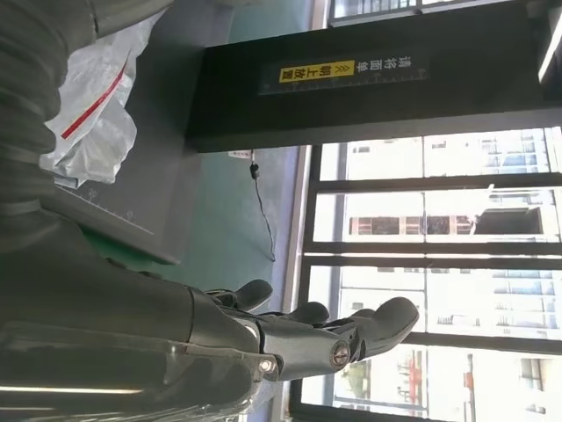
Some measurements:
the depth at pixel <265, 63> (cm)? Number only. 44.4
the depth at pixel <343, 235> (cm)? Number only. 299.7
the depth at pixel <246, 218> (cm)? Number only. 67.5
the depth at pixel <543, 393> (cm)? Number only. 220.0
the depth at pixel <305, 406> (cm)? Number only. 257.4
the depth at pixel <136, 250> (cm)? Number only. 39.4
